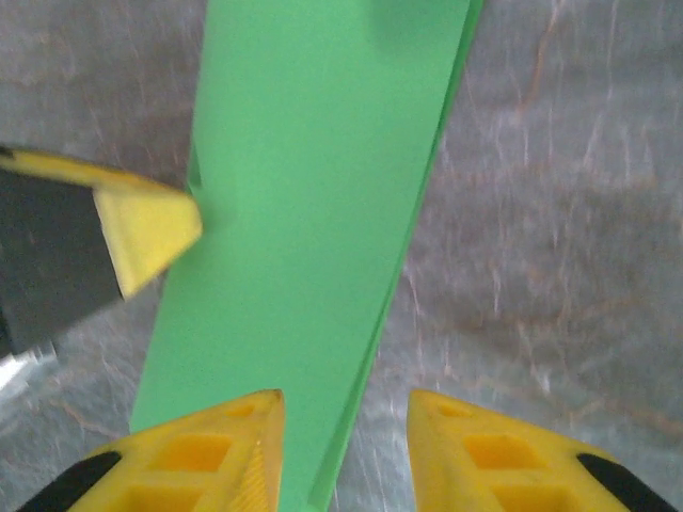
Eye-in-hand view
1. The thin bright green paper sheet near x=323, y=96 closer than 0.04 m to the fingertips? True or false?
False.
